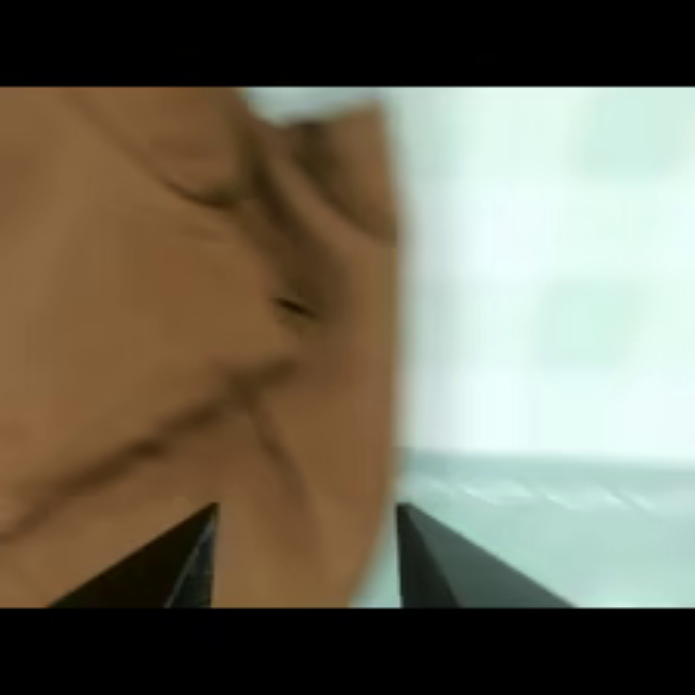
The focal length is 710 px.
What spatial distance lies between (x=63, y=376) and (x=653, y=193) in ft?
0.86

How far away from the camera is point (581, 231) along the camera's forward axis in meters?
0.28

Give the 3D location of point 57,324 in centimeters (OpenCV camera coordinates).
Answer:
(-11.3, -2.9, 32.9)

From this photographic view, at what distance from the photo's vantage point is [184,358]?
12.68 inches

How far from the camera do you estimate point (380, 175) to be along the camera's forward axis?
29.3 centimetres

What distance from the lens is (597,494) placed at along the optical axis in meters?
0.32

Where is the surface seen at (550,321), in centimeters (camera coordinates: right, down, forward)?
(10.4, -2.7, 29.8)

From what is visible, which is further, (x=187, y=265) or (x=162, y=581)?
(x=187, y=265)

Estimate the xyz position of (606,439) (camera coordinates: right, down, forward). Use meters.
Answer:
(0.133, 0.023, 0.310)

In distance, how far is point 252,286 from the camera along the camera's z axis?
31.1 cm

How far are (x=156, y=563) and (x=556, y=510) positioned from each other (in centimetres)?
23.0

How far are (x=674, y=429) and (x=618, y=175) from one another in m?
0.11

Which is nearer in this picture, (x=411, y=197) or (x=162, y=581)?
(x=162, y=581)

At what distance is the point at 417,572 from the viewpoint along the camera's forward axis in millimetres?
174

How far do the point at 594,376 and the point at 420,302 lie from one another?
80 mm

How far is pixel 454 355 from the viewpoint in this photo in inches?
12.37

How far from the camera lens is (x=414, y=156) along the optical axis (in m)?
0.29

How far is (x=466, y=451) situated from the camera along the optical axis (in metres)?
0.33

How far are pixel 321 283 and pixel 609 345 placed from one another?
12.3 centimetres

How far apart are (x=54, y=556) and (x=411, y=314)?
0.709ft
